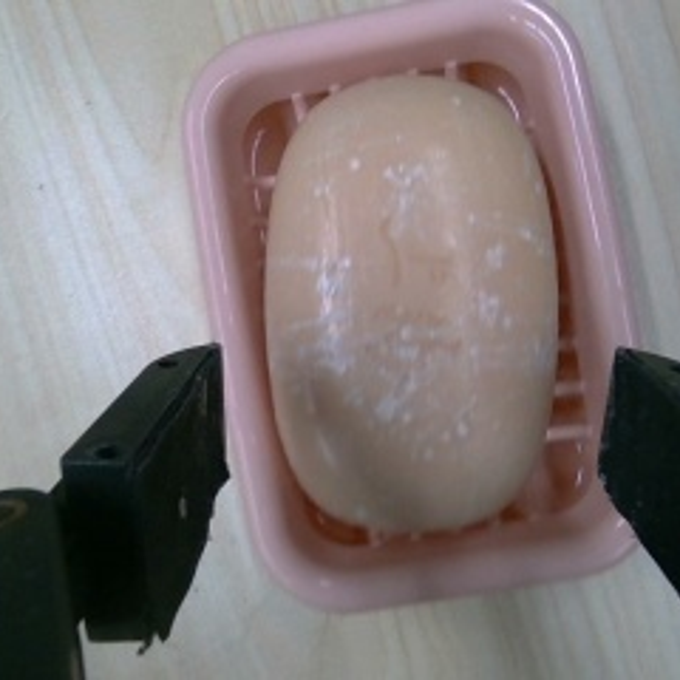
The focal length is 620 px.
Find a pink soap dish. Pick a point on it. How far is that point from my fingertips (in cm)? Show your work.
Where the fingertips would meet: at (401, 387), depth ≈ 11.2 cm
Pink soap dish: at (497, 43), depth ≈ 12.5 cm
Ahead = object depth - fingertip depth = 12.5 - 11.2 = 1.3 cm
Right of the fingertips ≈ 2.1 cm
Down from the fingertips ≈ -6.9 cm
Straight-line distance = √(ahead² + right² + down²) = √(1.3² + 2.1² + (-6.9)²) = 7.3 cm
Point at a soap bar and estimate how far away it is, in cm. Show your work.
Position in the image: (415, 281)
Opposite edges: (410, 77), (410, 531)
Size in pixels = 531 - 77 = 454 px
True size ≈ 8.8 cm
Distance from the camera = focal length · true size / size in pixels = 620 · 8.8 / 454 = 12.0 cm
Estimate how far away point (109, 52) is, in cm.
16.2
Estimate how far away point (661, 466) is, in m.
0.080
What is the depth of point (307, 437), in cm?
11.7
